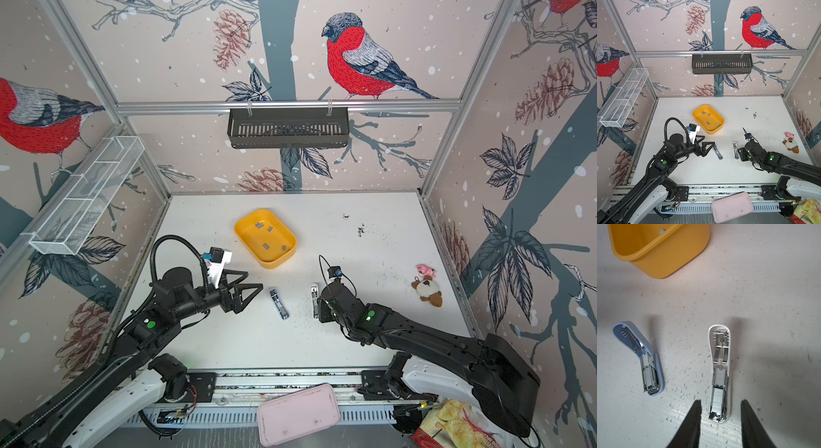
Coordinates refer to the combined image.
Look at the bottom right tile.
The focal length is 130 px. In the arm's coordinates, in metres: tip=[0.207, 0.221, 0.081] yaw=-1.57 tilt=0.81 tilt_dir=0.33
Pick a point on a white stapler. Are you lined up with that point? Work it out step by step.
White stapler: pixel (720, 371)
Spot straight below the gripper: (737, 392)
Offset right in the image ≈ -0.016 m
Offset up in the image ≈ 0.024 m
Image right, in the arm's axes = (cos(yaw), sin(yaw)) = (cos(-1.57), sin(-1.57)) = (0.001, -1.000)
Image up, in the arm's axes = (-sin(yaw), cos(yaw)) = (1.000, 0.001)
Move = offset right · image right + offset up · image up = -0.016 · (0.001, -1.000) + 0.024 · (1.000, 0.001) = (0.024, 0.016) m
Target = tip + move = (0.207, 0.221) + (0.024, 0.016) = (0.231, 0.237) m
Length of the move = √(0.024² + 0.016²) = 0.029 m
Lined up (within 0.02 m)? 0.029 ≥ 0.02, so no
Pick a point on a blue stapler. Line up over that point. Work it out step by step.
Blue stapler: pixel (644, 360)
Spot straight below the gripper: (737, 392)
Offset right in the image ≈ -0.136 m
Offset up in the image ≈ 0.041 m
Image right, in the arm's axes = (cos(yaw), sin(yaw)) = (cos(-1.57), sin(-1.57)) = (0.001, -1.000)
Image up, in the arm's axes = (-sin(yaw), cos(yaw)) = (1.000, 0.001)
Move = offset right · image right + offset up · image up = -0.136 · (0.001, -1.000) + 0.041 · (1.000, 0.001) = (0.041, 0.136) m
Target = tip + move = (0.207, 0.221) + (0.041, 0.136) = (0.248, 0.357) m
Length of the move = √(0.041² + 0.136²) = 0.142 m
Already lined up (within 0.02 m)? 0.142 ≥ 0.02, so no
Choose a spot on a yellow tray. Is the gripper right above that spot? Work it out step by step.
Yellow tray: pixel (666, 261)
Spot straight below the gripper: (737, 392)
Offset right in the image ≈ -0.100 m
Offset up in the image ≈ 0.187 m
Image right, in the arm's axes = (cos(yaw), sin(yaw)) = (cos(-1.57), sin(-1.57)) = (0.001, -1.000)
Image up, in the arm's axes = (-sin(yaw), cos(yaw)) = (1.000, 0.001)
Move = offset right · image right + offset up · image up = -0.100 · (0.001, -1.000) + 0.187 · (1.000, 0.001) = (0.187, 0.100) m
Target = tip + move = (0.207, 0.221) + (0.187, 0.100) = (0.394, 0.321) m
Length of the move = √(0.187² + 0.100²) = 0.212 m
Lined up (within 0.02 m)? 0.212 ≥ 0.02, so no
